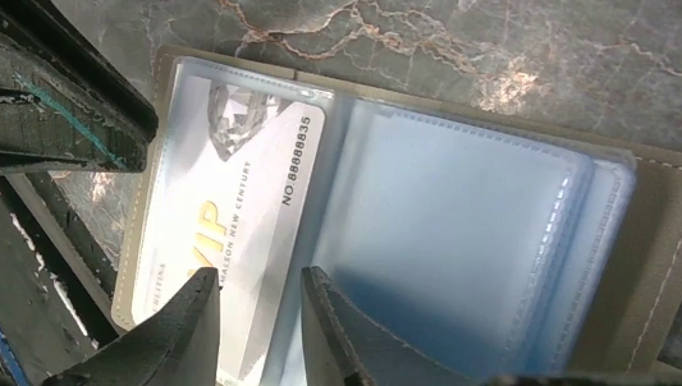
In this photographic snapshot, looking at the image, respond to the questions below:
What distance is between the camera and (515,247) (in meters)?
0.119

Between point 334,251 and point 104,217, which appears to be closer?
point 334,251

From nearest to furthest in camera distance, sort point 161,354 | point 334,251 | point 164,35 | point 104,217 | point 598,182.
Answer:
1. point 161,354
2. point 598,182
3. point 334,251
4. point 164,35
5. point 104,217

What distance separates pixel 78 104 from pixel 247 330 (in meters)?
0.080

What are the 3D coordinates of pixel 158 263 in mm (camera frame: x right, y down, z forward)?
(-62, 24, 179)

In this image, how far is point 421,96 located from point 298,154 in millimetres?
35

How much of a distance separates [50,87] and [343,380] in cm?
11.4

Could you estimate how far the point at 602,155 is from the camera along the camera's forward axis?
0.114m

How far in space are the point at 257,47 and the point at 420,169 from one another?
7.3 cm

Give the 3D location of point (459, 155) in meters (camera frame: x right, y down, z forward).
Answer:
(0.025, -0.008, 0.126)

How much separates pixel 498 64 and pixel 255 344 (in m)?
0.099

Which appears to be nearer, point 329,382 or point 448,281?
point 329,382

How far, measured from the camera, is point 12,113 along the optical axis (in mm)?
141

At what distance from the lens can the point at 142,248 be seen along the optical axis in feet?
0.608

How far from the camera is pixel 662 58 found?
121mm

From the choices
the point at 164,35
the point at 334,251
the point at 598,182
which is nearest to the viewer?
the point at 598,182

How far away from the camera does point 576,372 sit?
4.82 inches

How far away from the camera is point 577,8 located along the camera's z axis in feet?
0.422

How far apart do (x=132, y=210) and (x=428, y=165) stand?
116mm

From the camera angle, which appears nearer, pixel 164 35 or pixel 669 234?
pixel 669 234

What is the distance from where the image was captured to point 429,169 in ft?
0.430

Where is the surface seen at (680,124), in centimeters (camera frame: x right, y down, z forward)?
(6.6, -1.3, 12.0)

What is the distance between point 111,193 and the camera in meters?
0.214
